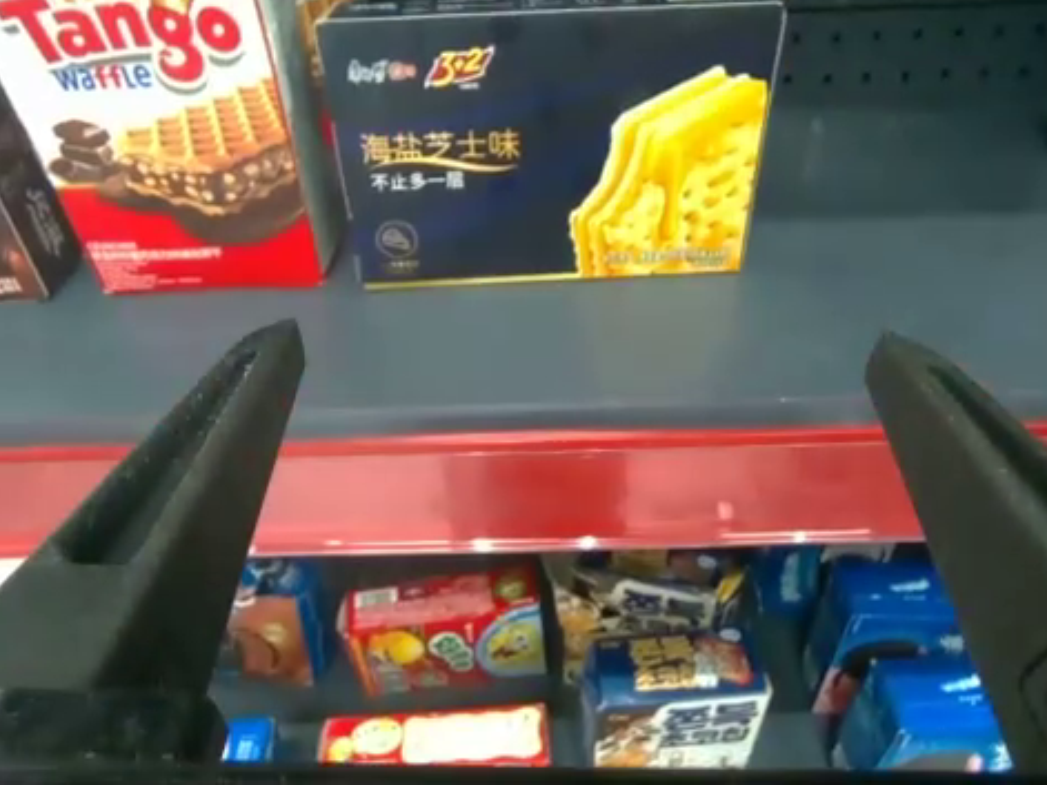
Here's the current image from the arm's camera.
How long is the orange box at (441, 630) physically, in cm? Answer: about 14.0cm
